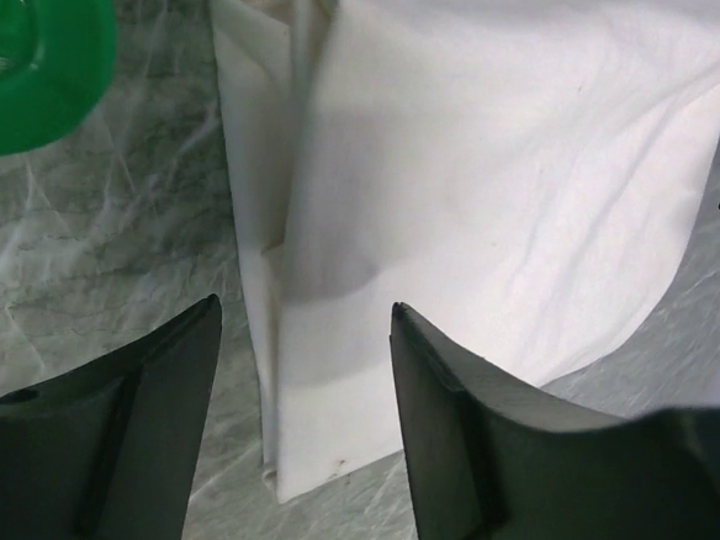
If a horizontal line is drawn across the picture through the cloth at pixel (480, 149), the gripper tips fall below it.
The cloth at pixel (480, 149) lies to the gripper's right.
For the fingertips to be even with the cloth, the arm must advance 44 millimeters.
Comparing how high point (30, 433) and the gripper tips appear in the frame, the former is lower.
